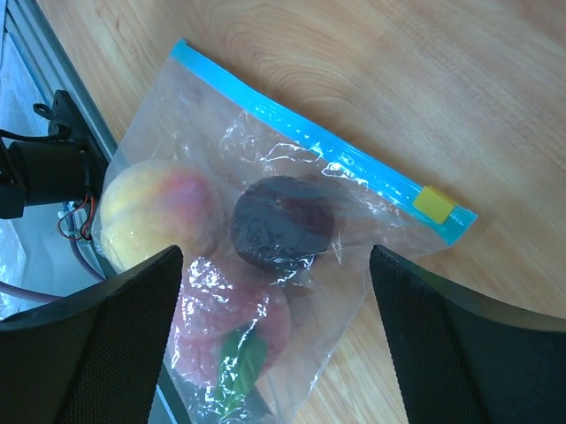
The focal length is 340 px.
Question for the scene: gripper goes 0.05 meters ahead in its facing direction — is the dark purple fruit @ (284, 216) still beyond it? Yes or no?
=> no
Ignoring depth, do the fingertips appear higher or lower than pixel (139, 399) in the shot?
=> The fingertips are higher in the shot.
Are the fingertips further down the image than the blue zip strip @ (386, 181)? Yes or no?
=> Yes.
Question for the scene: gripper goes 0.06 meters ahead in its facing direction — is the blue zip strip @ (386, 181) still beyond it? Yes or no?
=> no
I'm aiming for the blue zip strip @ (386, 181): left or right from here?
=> It's right for the blue zip strip @ (386, 181).
